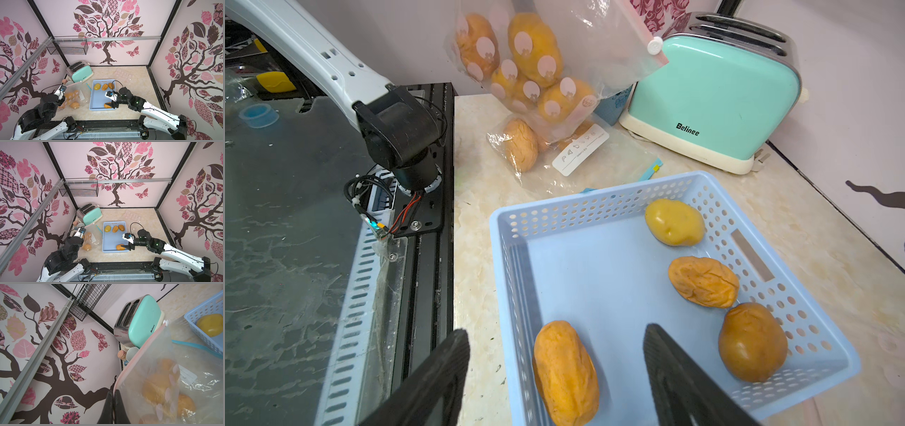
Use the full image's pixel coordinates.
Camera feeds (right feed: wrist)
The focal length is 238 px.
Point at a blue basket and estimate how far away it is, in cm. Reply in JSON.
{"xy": [579, 266], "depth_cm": 35.5}
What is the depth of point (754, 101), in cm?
38.8
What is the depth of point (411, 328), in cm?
30.3
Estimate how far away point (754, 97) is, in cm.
38.4
